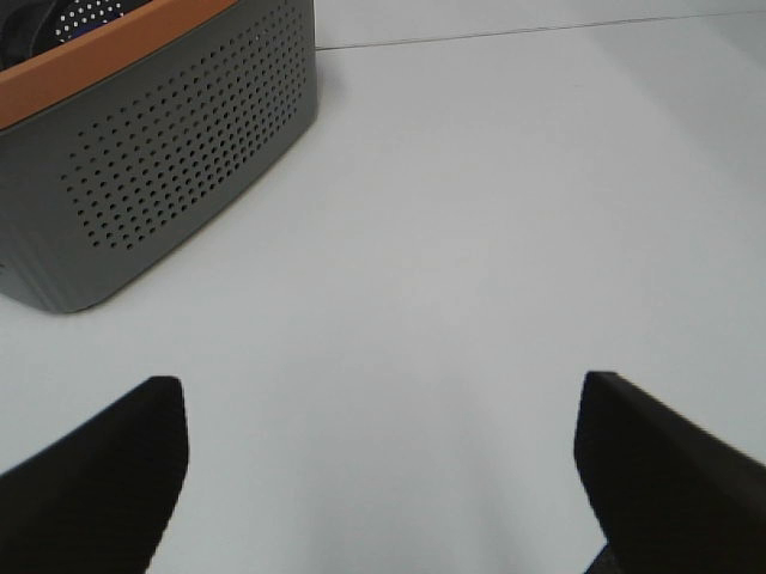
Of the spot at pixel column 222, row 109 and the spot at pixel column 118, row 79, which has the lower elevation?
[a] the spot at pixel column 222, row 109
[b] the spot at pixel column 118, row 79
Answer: a
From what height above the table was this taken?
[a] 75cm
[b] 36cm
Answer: b
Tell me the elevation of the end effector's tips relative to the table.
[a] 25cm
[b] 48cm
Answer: a
